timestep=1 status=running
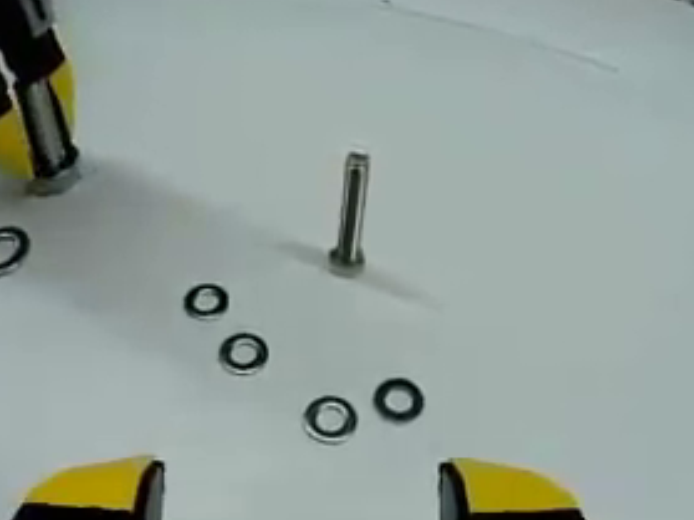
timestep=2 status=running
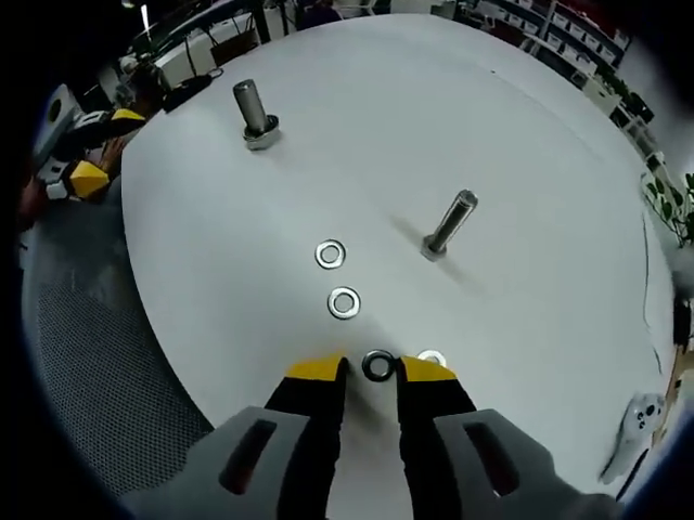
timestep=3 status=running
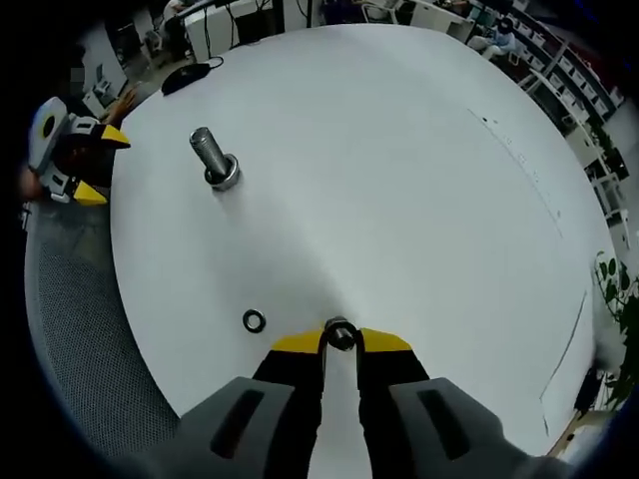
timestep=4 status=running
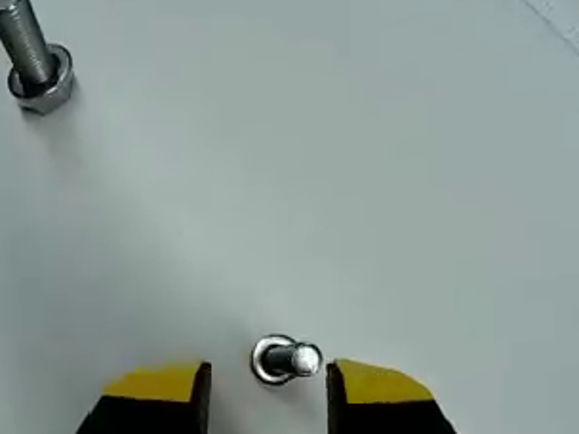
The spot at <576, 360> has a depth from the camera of 17.9 centimeters.
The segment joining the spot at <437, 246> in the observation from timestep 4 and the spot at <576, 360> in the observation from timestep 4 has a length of 11.9 centimeters.
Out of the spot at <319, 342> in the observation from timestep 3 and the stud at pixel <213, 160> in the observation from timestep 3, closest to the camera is the spot at <319, 342> in the observation from timestep 3.
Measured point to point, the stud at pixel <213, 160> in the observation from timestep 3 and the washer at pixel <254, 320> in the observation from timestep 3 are 13.8 centimeters apart.
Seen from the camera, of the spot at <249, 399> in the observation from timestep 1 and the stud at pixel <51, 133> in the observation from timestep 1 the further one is the stud at pixel <51, 133> in the observation from timestep 1.
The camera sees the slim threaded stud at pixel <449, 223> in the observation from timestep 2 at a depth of 10.9 centimeters.
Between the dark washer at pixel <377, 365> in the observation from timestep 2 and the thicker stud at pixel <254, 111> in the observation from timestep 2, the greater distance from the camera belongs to the thicker stud.
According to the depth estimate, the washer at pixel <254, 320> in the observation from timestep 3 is 15.1 centimeters from the camera.
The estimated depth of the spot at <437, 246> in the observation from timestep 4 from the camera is 18.7 centimeters.
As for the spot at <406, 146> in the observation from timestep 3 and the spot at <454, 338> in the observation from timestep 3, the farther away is the spot at <406, 146> in the observation from timestep 3.
